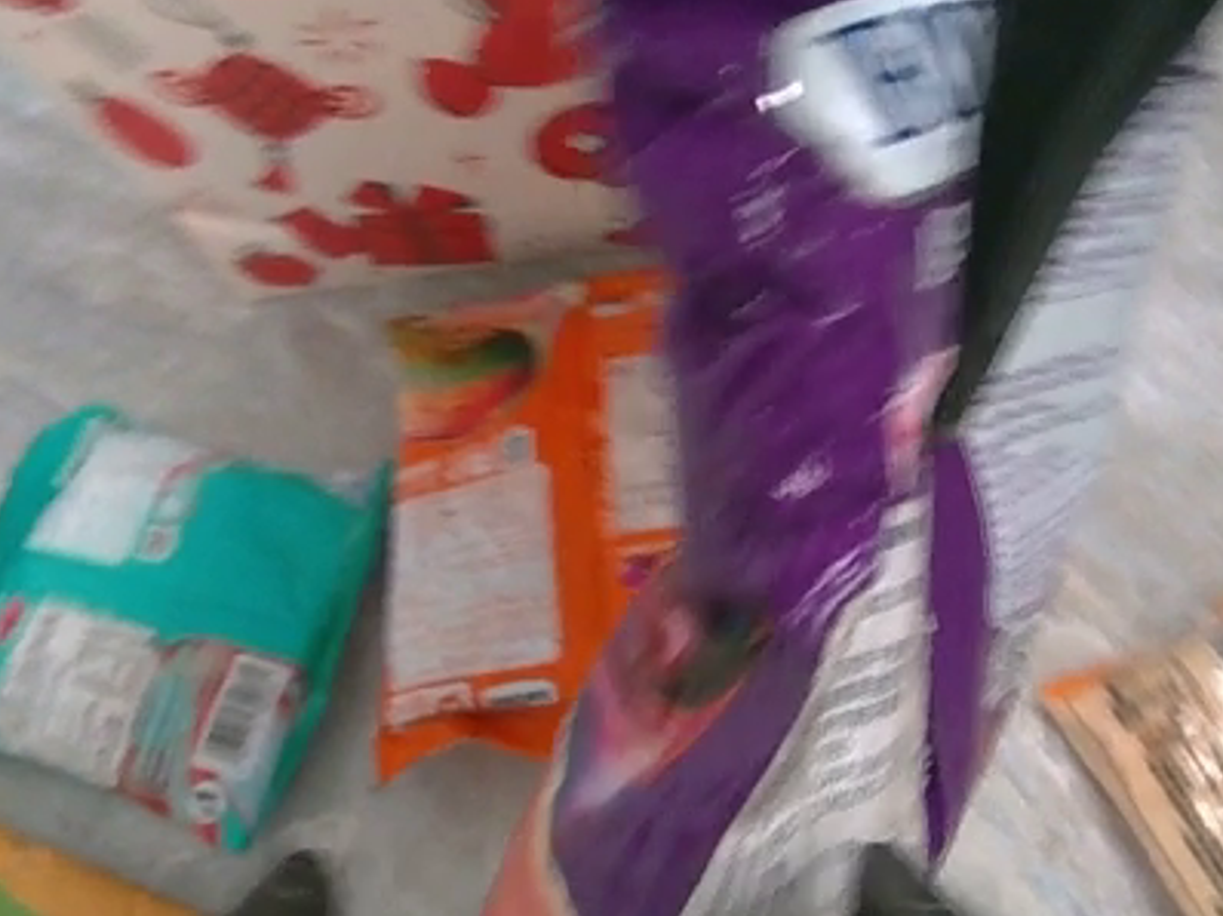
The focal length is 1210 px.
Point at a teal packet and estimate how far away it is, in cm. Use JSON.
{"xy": [158, 600], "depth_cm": 38.6}
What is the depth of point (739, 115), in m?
0.084
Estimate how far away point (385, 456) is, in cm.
42.5
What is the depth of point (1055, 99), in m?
0.097
